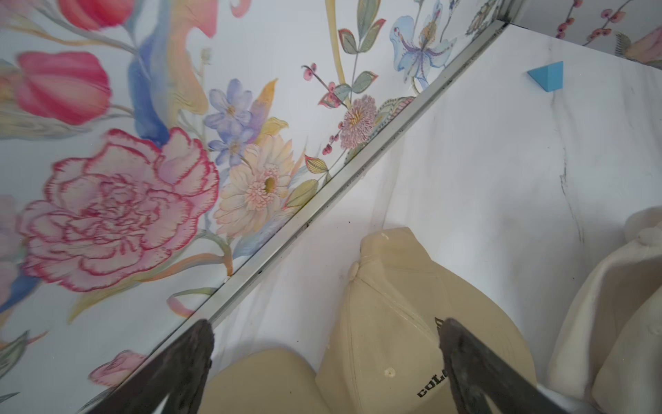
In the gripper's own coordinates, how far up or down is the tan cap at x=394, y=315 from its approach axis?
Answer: down: 2.6 inches
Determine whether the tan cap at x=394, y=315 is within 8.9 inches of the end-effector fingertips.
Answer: yes
